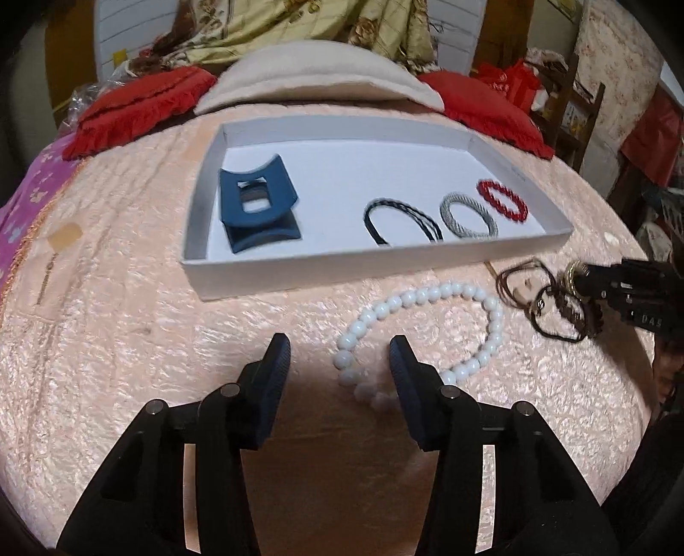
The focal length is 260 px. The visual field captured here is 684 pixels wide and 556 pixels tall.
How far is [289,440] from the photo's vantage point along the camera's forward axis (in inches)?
3.87

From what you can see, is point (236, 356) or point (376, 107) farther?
point (376, 107)

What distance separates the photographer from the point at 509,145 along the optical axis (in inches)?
16.52

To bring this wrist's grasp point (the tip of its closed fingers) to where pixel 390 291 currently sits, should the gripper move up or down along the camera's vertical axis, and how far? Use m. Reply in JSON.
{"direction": "up", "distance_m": 0.028}

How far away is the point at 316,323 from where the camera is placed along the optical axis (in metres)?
0.136

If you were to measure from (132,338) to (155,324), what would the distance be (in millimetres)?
18

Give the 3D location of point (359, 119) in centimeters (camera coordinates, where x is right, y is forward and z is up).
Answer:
(2.5, 26.7, 18.9)

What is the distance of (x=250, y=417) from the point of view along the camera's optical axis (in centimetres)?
6.4

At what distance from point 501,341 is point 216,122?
401 mm

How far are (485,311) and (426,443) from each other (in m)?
0.120

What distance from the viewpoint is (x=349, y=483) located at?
0.088 meters

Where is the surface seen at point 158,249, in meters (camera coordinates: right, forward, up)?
(-0.126, 0.152, 0.021)

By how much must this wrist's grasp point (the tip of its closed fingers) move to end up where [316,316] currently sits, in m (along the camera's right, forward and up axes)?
(-0.011, 0.008, 0.016)

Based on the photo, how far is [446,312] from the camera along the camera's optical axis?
0.488ft

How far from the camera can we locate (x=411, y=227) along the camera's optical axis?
190 millimetres

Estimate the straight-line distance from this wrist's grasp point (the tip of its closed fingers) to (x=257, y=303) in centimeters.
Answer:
5.0

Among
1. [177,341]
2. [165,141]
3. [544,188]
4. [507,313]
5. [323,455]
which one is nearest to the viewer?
[323,455]

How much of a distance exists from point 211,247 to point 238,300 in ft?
0.160

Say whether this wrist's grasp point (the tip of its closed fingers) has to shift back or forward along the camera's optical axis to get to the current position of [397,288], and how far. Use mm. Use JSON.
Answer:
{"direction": "forward", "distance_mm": 25}

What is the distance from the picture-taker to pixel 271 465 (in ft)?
0.295

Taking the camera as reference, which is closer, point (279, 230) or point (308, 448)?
point (308, 448)

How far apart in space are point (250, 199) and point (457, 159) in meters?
0.264

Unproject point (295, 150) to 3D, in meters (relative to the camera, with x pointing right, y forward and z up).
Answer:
(-0.046, 0.251, 0.136)

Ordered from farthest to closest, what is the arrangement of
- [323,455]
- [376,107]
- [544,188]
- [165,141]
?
[376,107], [544,188], [165,141], [323,455]

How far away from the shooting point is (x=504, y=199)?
24.5 centimetres

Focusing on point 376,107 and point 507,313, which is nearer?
point 507,313
